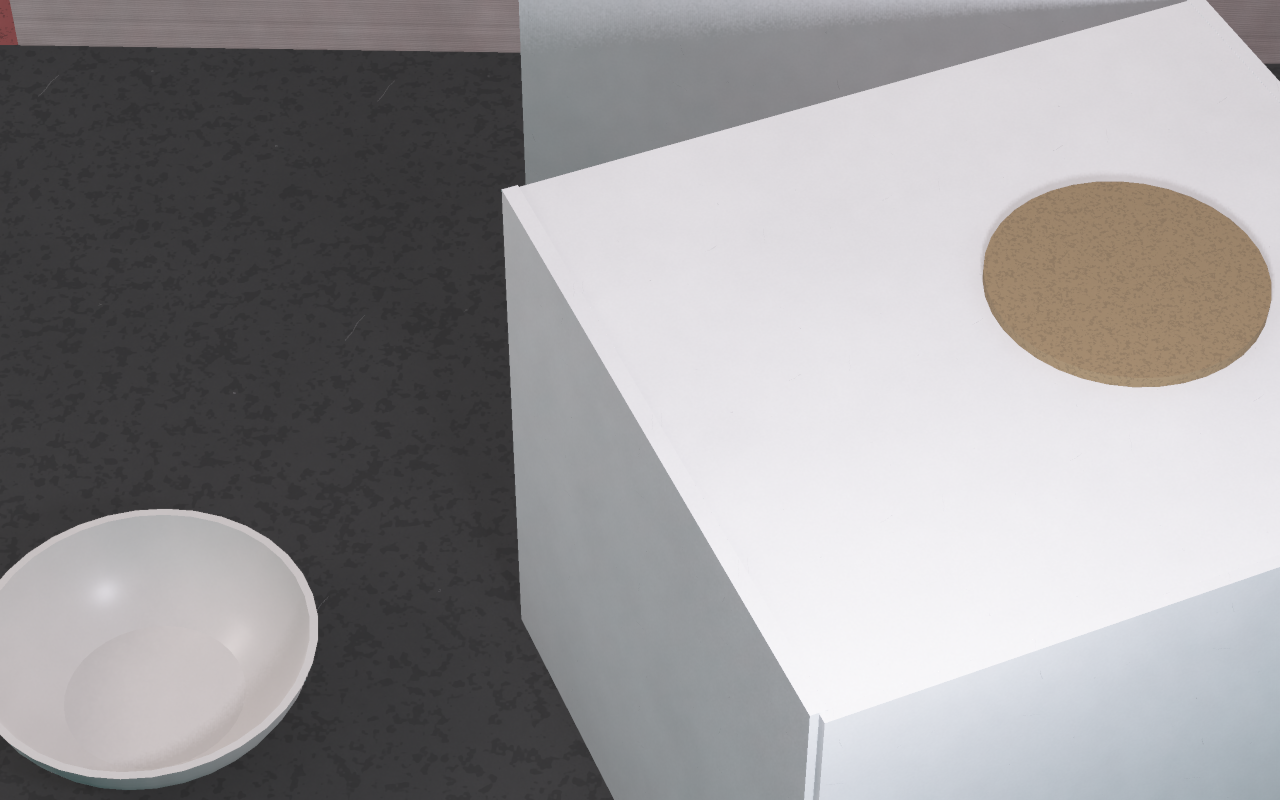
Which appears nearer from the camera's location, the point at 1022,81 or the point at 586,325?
the point at 586,325

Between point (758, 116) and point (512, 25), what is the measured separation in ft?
1.933

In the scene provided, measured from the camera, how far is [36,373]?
116.8 cm

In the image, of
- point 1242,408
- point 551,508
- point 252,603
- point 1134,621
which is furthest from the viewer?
point 252,603

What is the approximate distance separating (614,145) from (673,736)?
304mm

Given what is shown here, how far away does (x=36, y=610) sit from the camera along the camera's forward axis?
3.455 ft

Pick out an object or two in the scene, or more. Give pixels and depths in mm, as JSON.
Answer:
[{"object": "coaster", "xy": [1127, 284], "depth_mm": 887}]

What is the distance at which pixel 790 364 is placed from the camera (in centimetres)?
86.9

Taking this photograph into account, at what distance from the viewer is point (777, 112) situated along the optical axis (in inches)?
43.13

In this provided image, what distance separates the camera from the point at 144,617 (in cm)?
107.0

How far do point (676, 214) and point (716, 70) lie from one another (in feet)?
0.619

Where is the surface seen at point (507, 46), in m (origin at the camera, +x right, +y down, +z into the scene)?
(-0.078, -0.207, 1.678)

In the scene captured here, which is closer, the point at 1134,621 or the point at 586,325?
the point at 1134,621

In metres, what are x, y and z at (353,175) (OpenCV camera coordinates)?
(-0.125, -0.098, 1.253)

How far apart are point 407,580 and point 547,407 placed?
6.59 inches

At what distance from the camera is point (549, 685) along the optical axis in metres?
1.055

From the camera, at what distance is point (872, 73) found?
106.6cm

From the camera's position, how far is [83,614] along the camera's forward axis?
1064 millimetres
